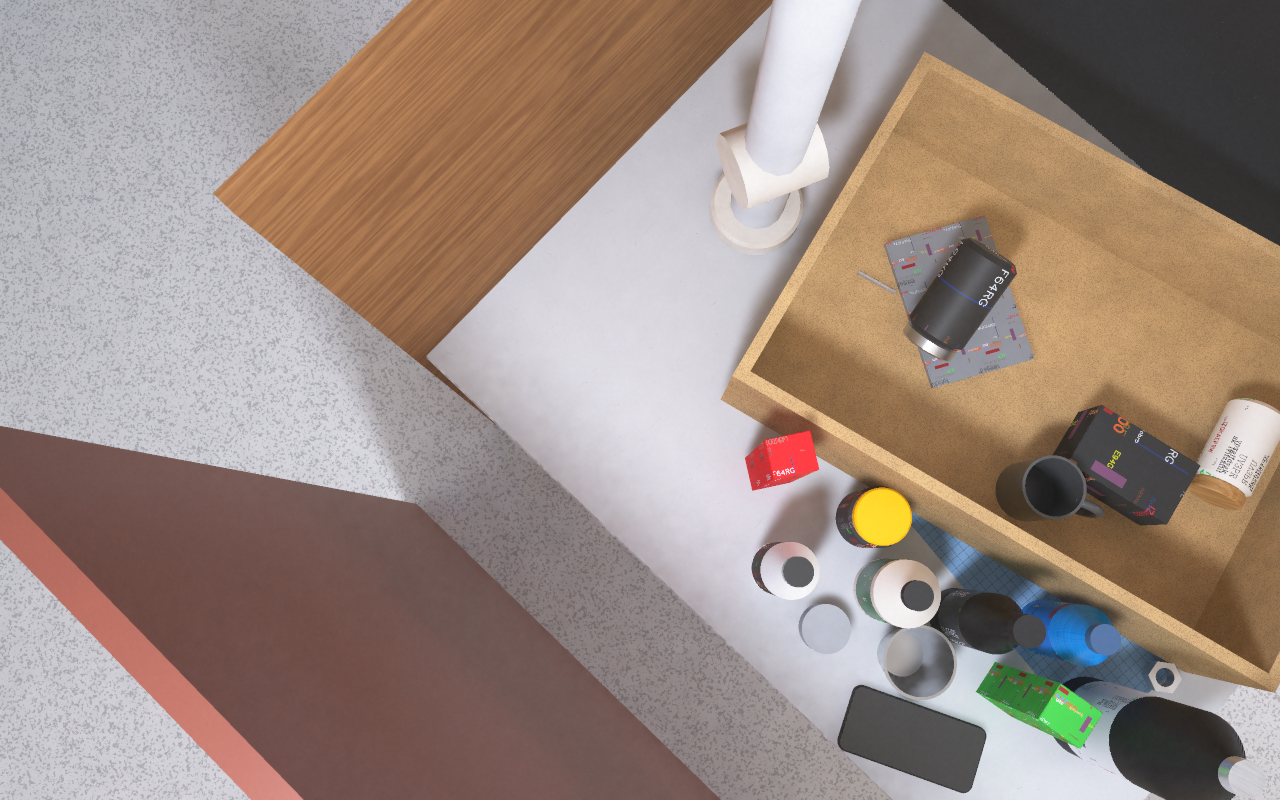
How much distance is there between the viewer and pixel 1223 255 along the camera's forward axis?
110.1 centimetres

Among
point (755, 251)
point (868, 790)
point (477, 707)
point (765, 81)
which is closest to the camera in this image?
point (765, 81)

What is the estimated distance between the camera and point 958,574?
3.865ft

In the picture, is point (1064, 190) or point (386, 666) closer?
point (386, 666)

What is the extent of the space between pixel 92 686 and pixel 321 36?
4.213 ft

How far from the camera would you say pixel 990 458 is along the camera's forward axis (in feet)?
3.915

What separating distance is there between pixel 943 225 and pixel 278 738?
3.072 ft

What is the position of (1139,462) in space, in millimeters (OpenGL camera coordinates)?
(542, -68, -1127)

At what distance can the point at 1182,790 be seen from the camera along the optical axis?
902 millimetres

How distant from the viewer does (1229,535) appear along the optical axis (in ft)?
3.869

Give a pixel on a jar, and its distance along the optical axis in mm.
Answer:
[1236, 453], 1132 mm

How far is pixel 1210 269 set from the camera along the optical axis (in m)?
1.140

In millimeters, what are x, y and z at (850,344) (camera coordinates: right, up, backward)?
(246, 65, -1213)

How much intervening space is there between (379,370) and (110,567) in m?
1.325

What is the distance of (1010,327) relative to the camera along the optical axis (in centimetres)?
120.4

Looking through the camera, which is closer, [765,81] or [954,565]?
[765,81]

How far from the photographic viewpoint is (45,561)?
595 millimetres

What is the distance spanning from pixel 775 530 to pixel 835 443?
0.166 m
